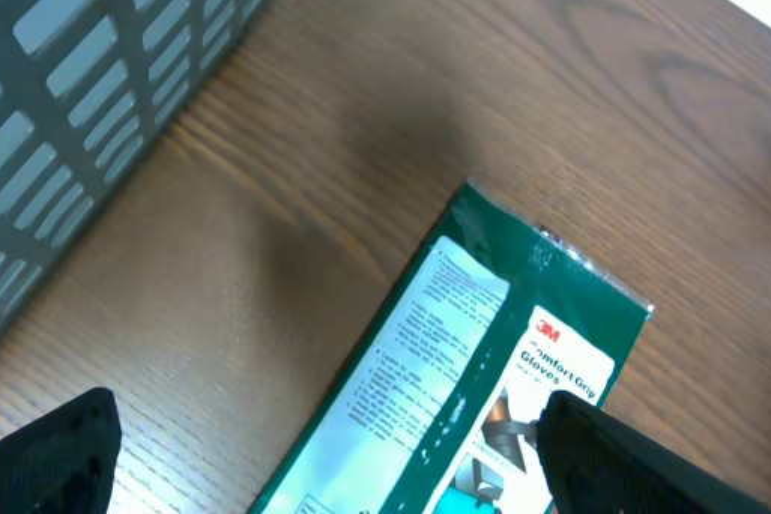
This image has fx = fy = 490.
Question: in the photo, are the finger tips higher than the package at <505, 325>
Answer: No.

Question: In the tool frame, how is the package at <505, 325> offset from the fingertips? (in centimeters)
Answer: The TCP reaches the package at <505, 325> after a tool-frame translation of 10 cm to the right, 9 cm down and 16 cm forward.

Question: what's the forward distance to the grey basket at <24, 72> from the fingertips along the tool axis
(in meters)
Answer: 0.05 m forward.

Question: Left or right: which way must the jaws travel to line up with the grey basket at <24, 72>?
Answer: Should be left.

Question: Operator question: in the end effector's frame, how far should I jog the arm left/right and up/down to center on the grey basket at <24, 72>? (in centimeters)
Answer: The gripper should go 7 cm to the left and 6 cm up.

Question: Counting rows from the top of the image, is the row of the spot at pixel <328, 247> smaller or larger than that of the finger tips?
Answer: The row number is smaller for the spot at pixel <328, 247>.

